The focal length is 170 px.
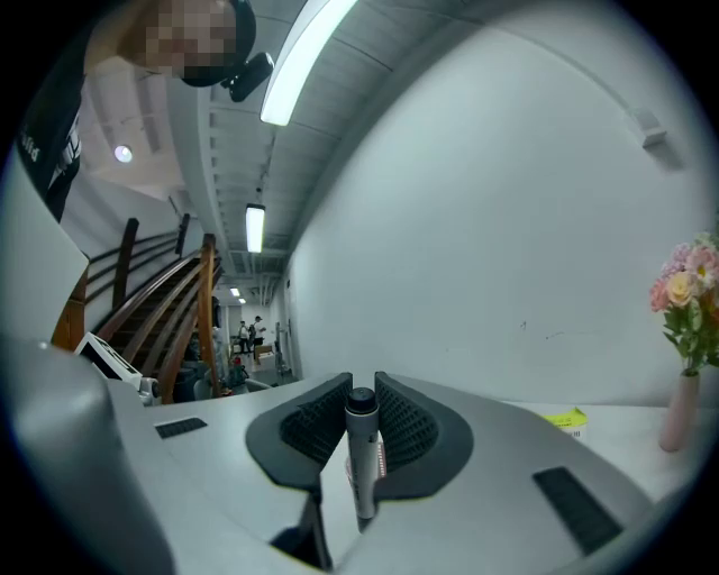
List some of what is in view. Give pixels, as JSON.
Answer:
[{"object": "grey marker", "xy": [362, 450]}]

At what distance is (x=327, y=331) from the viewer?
149.3cm

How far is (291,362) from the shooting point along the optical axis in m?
3.550

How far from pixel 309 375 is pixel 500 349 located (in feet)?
7.690

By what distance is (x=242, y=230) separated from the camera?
8.540ft

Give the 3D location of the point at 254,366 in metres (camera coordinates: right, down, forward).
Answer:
(-3.009, 2.164, 4.077)

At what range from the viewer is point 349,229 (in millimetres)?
1115

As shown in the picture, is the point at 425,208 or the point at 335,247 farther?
the point at 335,247

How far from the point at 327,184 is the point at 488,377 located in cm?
184.7

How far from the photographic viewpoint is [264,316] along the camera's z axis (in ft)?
14.044

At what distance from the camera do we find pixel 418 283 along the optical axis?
0.649 meters

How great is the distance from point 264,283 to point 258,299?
0.579 metres

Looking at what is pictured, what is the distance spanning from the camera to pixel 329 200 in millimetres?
1438

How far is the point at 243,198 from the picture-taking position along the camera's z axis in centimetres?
187.3

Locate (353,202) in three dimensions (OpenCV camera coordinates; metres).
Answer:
(-0.058, -0.589, 1.079)

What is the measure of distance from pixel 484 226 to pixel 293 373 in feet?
13.584

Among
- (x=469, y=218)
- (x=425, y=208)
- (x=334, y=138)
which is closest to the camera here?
(x=469, y=218)

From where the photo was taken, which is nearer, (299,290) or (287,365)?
(299,290)
